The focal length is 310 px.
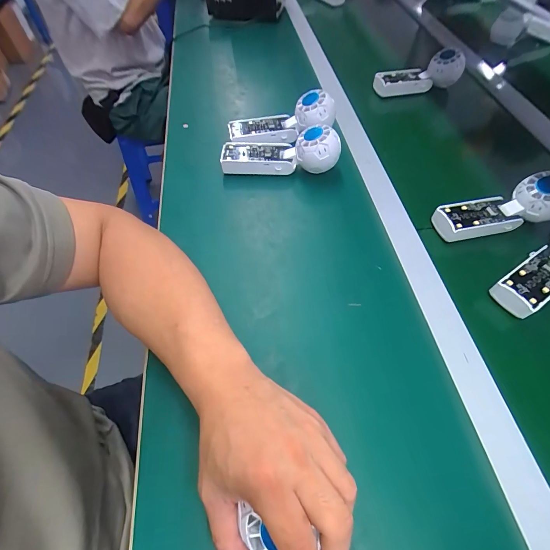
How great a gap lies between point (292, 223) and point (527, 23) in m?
0.86

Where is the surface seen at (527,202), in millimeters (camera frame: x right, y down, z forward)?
(326, -94, 393)

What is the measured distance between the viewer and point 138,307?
0.28m

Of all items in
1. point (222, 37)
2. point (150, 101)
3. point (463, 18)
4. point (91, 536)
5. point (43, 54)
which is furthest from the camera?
point (43, 54)

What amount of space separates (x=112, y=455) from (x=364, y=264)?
39.6 cm

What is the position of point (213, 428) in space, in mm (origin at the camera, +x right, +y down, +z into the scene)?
(-43, 107, 214)

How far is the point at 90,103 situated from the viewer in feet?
3.04

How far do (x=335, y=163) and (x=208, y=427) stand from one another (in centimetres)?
37.6

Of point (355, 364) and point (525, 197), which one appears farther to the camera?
point (525, 197)

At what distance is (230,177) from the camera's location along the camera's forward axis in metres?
0.46

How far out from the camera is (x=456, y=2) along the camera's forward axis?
1.00 m

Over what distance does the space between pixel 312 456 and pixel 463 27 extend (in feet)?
4.88

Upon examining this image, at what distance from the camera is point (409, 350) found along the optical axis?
1.069 ft

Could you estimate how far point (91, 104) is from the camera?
926mm

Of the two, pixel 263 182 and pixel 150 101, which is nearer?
pixel 263 182

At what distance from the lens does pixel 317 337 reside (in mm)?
326

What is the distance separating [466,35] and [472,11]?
7.8 centimetres

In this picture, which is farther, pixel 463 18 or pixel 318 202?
pixel 463 18

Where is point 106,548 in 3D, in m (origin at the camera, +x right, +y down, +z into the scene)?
(-0.175, 0.283, 0.317)

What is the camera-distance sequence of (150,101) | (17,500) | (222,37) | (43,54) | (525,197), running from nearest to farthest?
(17,500)
(525,197)
(222,37)
(150,101)
(43,54)

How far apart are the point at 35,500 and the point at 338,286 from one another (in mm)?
332

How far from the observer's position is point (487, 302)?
0.37 m

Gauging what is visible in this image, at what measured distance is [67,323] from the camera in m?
1.10
